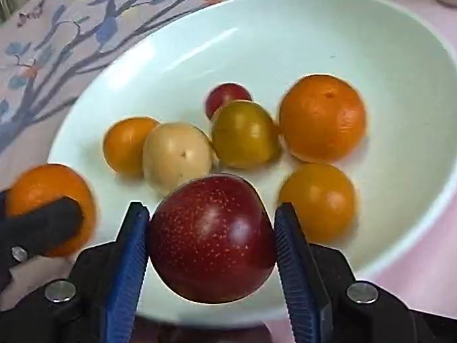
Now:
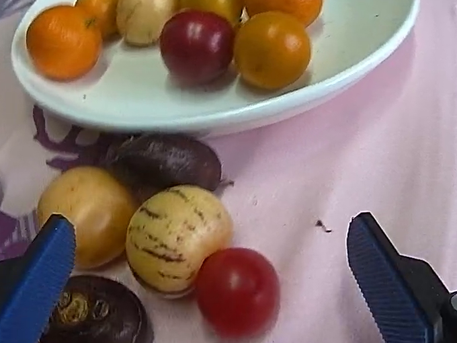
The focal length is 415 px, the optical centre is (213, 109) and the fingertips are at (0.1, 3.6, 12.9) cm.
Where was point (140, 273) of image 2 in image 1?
out of view
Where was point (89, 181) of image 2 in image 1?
out of view
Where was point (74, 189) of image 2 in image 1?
out of view
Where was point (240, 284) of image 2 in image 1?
out of view
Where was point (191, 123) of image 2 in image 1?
[232, 321]
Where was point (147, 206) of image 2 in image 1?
out of view
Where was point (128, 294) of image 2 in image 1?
out of view
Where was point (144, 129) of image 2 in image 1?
[188, 325]
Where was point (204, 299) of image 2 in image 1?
out of view
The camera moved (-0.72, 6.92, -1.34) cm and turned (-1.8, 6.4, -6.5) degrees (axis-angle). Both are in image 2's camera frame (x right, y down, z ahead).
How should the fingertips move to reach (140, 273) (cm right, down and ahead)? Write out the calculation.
Same point in image 1: out of view, so can't triangulate
Depth by eye ≈ 12.9 cm
Right of the camera ≈ -2.4 cm
Down from the camera ≈ 5.4 cm
From the fingertips = (right, down, depth) - fingertips = (-2.4, 5.4, 12.9) - (0.1, 3.6, 12.9) = (-2.5, 1.8, 0.0) cm
Would closing now pinch that exact spot? maybe
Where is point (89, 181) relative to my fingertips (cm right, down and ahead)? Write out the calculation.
Same point in image 1: out of view, so can't triangulate
Depth by eye ≈ 15.8 cm
Right of the camera ≈ -4.9 cm
Down from the camera ≈ 2.9 cm
From the fingertips = (right, down, depth) - fingertips = (-4.9, 2.9, 15.8) - (0.1, 3.6, 12.9) = (-5.0, -0.7, 2.9) cm
Would closing now pinch that exact spot? no
